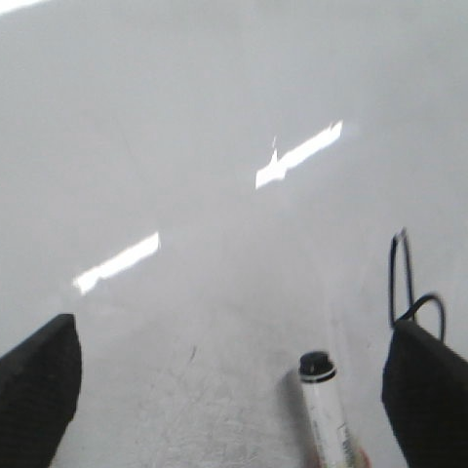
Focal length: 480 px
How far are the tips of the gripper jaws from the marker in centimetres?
10.6 cm
